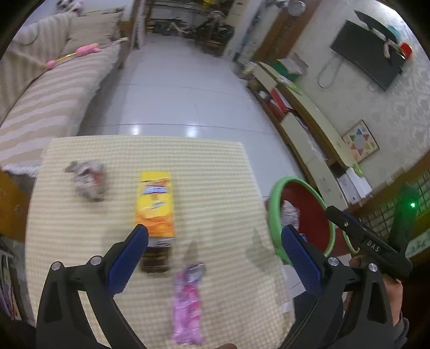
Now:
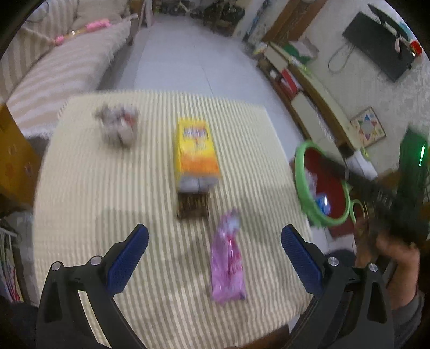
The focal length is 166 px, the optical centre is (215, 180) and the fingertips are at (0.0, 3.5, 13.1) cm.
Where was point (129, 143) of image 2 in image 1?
[97, 197]
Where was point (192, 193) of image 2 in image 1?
[154, 247]
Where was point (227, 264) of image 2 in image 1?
[184, 312]
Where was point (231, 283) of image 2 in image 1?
[189, 327]
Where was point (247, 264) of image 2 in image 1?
[208, 309]
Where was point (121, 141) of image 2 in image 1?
[90, 197]
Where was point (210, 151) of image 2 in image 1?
[167, 207]
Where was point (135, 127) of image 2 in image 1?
[103, 181]
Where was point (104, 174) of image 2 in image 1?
[78, 225]
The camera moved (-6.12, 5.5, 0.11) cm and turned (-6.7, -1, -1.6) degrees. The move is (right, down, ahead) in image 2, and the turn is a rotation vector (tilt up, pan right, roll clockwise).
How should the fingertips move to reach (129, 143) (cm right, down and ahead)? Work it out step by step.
In image 1: (97, 197)
Lens distortion: too large to triangulate
Depth by eye ≈ 24.5 cm
Right of the camera ≈ -14.3 cm
Down from the camera ≈ -6.3 cm
Offset = (right, down, depth) - fingertips = (-14.3, -6.3, 24.5) - (0.0, 3.5, 13.1) = (-14.3, -9.8, 11.4) cm
Between the fingers? no
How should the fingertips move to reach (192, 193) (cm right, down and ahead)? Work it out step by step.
In image 1: (154, 247)
Lens distortion: too large to triangulate
Depth by eye ≈ 24.1 cm
Right of the camera = (x - centre x) · depth / focal length = (192 - 215) · 24.1 / 166 = -3.3 cm
Down from the camera = (y - centre y) · depth / focal length = (193 - 180) · 24.1 / 166 = 1.9 cm
Offset = (right, down, depth) - fingertips = (-3.3, 1.9, 24.1) - (0.0, 3.5, 13.1) = (-3.3, -1.6, 11.0) cm
Between the fingers? no
